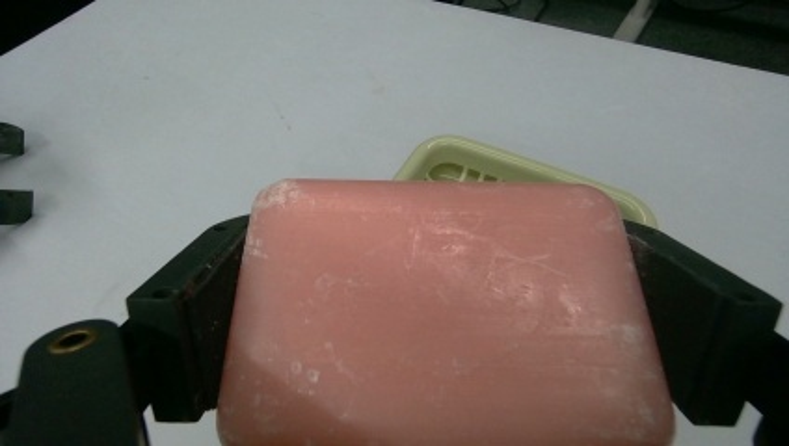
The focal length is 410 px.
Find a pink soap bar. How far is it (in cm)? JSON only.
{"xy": [441, 326], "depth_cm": 6.5}
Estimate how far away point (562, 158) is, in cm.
24.4
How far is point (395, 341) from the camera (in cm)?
6.4
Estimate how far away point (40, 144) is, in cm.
31.4
